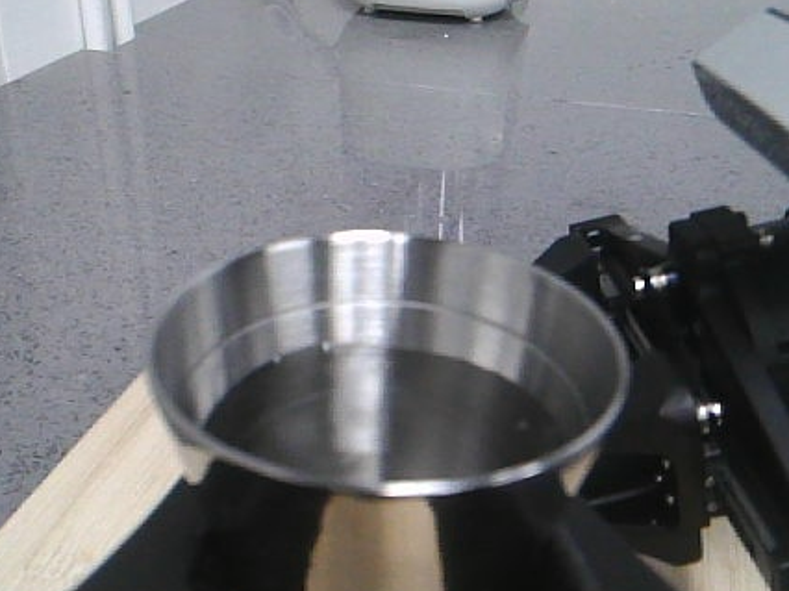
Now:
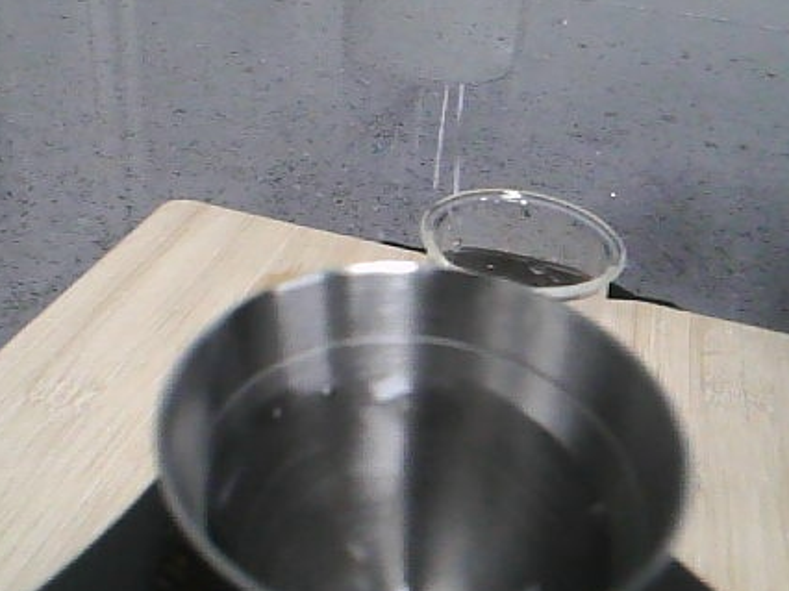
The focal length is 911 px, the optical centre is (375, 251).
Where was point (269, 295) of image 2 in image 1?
moved
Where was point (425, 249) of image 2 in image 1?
hidden
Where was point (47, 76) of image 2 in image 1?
[52, 224]
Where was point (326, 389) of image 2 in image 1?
moved
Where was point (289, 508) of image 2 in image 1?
moved
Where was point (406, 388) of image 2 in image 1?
moved
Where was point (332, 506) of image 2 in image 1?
moved
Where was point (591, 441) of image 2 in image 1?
on the gripper
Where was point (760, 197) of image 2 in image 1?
hidden
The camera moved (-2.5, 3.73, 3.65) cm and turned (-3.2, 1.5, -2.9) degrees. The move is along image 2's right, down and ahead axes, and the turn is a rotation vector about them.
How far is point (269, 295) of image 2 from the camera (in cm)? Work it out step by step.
Match in image 1: it moved, so can't triangulate
Estimated depth ~ 10.5 cm
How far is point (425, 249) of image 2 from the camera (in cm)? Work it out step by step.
Match in image 1: hidden, so can't triangulate
Estimated depth ~ 36.9 cm
